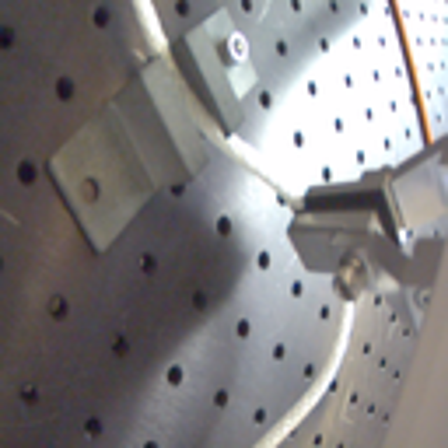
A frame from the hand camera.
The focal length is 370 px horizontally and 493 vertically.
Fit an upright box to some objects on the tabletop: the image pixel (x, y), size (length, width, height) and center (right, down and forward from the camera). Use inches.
metal bracket: [145, 141]; [1.4, 1.1, 1.1]; [-1.2, -0.6, 4.4] in

